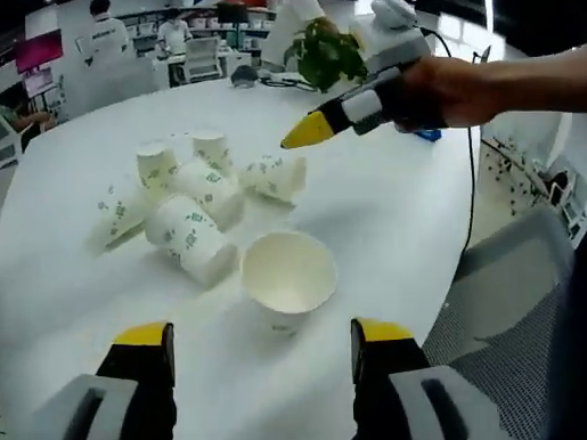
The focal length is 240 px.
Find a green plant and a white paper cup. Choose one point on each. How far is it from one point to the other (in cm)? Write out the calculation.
Green plant: pixel (327, 53), depth ≈ 61.3 cm
White paper cup: pixel (274, 177), depth ≈ 32.2 cm
Difference across the image ≈ 49.1 cm
Depth difference = 61.3 − 32.2 = 29.1 cm
Total distance = √(difference across the image² + depth difference²) = √(49.1² + 29.1²) = 57.1 cm
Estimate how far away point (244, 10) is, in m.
2.984
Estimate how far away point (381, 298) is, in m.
0.237
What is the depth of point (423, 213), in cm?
34.9
